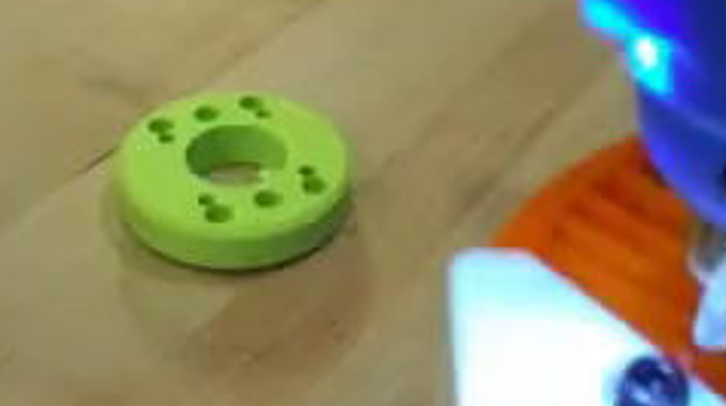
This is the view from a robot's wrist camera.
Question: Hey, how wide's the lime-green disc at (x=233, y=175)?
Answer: Roughly 3.3 in

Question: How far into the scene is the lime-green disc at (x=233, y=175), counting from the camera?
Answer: Roughly 17.2 in

